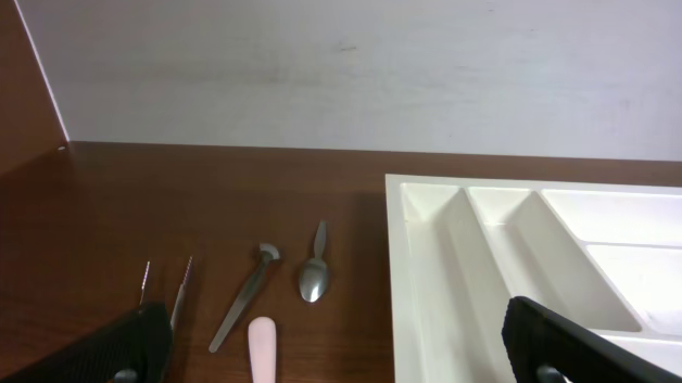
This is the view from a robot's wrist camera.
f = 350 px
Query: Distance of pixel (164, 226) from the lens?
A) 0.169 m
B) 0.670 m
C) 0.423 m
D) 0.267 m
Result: C
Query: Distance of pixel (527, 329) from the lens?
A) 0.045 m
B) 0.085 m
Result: B
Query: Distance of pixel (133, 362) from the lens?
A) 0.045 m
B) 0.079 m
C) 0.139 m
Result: B
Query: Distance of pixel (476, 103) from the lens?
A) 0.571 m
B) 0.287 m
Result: A
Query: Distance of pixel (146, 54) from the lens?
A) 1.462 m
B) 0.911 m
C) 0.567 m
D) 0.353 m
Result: C
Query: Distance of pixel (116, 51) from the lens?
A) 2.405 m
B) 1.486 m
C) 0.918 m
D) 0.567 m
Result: D
